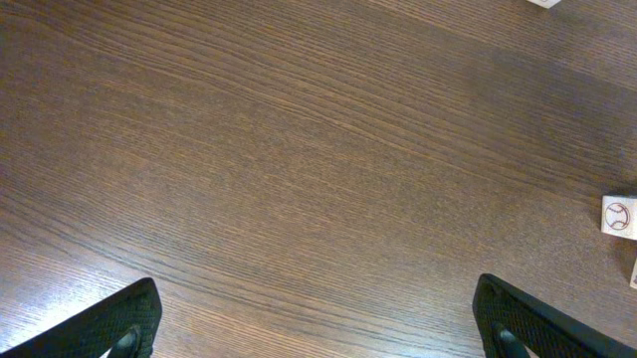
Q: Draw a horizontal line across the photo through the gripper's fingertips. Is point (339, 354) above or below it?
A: Below
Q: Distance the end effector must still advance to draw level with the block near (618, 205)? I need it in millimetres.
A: ~144mm
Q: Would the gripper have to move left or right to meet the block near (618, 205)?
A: Right
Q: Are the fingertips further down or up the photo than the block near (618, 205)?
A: Down
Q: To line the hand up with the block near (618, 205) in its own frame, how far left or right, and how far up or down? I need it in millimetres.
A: Right 232mm; down 55mm
